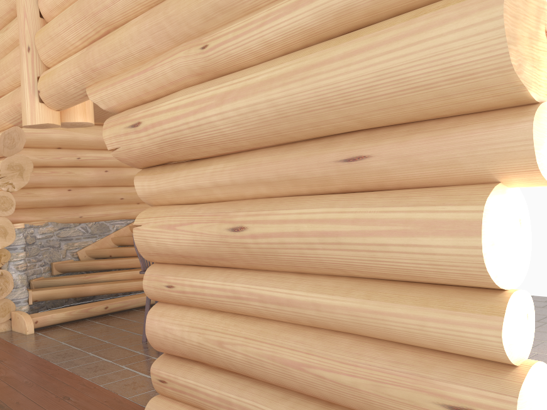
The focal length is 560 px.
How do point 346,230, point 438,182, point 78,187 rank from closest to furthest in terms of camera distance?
point 438,182 → point 346,230 → point 78,187

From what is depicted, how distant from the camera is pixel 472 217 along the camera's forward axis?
230 cm

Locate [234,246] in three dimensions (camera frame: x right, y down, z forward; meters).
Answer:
(-0.24, 0.26, 3.46)

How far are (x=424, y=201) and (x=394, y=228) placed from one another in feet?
0.60

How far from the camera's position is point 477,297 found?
2395 mm

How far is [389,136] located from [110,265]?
781cm

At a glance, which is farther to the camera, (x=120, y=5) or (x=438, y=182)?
(x=120, y=5)

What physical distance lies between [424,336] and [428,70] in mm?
1171

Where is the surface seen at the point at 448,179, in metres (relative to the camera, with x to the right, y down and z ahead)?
(0.79, -0.12, 2.53)

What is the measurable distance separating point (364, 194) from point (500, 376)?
1.04 m

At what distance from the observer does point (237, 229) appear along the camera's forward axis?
3.42 m

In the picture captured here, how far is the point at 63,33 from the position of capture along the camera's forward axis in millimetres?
5400

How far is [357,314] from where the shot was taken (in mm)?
2780

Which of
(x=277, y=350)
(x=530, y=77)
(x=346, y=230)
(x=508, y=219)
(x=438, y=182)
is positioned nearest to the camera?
(x=530, y=77)

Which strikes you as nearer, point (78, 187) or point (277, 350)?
point (277, 350)

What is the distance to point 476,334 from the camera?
2.32m

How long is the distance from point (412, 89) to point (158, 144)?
2.17 metres

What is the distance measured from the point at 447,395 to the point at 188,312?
82.8 inches

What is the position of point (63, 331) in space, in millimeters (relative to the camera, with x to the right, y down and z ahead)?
(-2876, 1732, 7604)

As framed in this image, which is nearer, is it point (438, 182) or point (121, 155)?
point (438, 182)

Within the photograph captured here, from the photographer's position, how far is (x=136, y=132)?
14.0 ft

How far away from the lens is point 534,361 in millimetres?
2350

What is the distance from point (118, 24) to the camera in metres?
4.78
